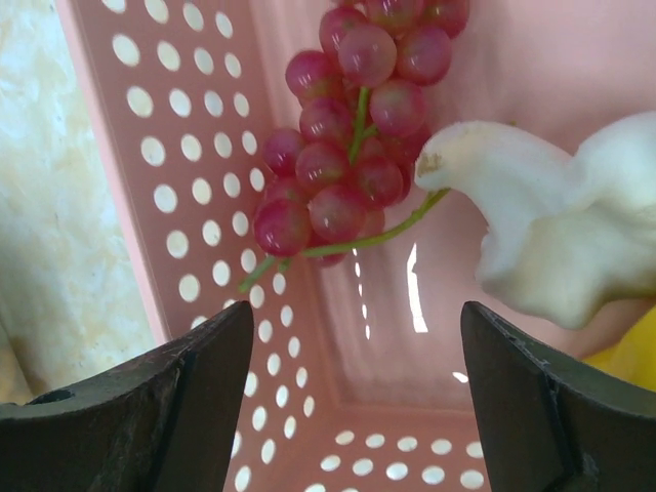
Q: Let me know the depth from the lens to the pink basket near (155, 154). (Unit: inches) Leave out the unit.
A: 5.6
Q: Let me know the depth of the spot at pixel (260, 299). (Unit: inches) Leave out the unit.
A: 7.0
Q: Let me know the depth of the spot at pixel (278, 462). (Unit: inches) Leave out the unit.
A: 7.0
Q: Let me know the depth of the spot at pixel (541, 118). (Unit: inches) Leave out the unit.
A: 6.0
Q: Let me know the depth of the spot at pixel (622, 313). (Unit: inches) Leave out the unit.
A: 6.0
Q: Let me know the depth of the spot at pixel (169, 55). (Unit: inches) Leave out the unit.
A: 5.9
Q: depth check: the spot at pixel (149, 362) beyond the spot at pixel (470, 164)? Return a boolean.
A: False
